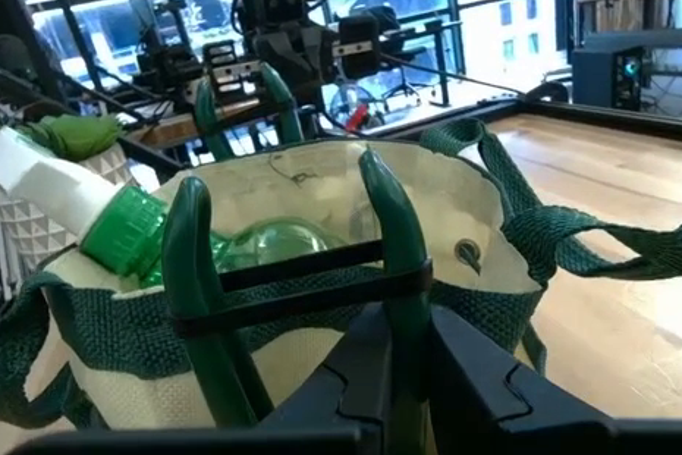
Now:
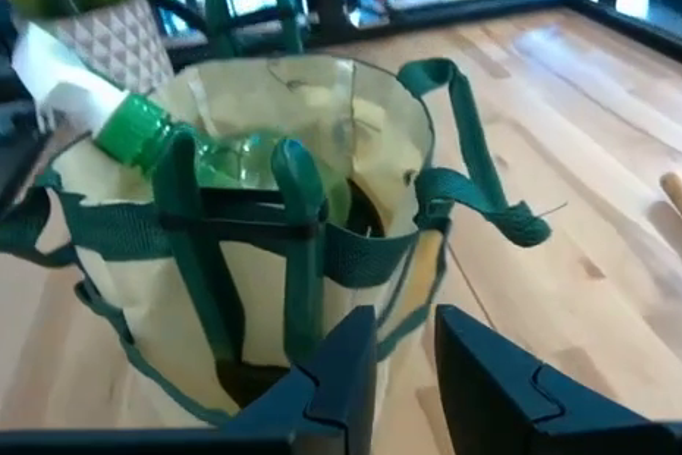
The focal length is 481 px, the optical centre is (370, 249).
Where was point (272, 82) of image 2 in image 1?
[274, 179]
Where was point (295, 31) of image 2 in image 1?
[295, 123]
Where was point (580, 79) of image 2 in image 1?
[565, 164]
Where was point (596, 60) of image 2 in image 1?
[573, 147]
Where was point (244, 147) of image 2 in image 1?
[259, 245]
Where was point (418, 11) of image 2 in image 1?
[388, 134]
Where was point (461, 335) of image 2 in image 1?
on the gripper
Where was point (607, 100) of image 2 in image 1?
[601, 176]
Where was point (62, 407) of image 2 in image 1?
out of view
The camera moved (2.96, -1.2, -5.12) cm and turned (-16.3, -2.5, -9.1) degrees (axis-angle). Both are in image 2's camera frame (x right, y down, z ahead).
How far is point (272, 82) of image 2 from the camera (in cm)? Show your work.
Same point in image 1: (274, 179)
Lens distortion: small
Corrected for the turn = (274, 179) rotated by (16.3, 2.5, 9.1) degrees = (313, 16)
Shift in y = 16 - 82 = -66 px
Pixels from centre = 16 - 249 = -233 px
Depth = (focal length * move down - pixels from centre * move ahead) / shift = (481 * (-1.2) - (-233) * (-5.12)) / (-66) = (-577.2 - 1192.96) / (-66) = -1770.16 / (-66) = 26.8 cm
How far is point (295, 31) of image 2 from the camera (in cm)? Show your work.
Same point in image 1: (295, 123)
Lens distortion: small
Corrected for the turn = (295, 123) rotated by (16.3, 2.5, 9.1) degrees = (343, -49)
Shift in y = -49 - 31 = -80 px
Pixels from centre = -49 - 249 = -298 px
Depth = (focal length * move down - pixels from centre * move ahead) / shift = (481 * (-1.2) - (-298) * (-5.12)) / (-80) = (-577.2 - 1525.76) / (-80) = -2102.96 / (-80) = 26.3 cm
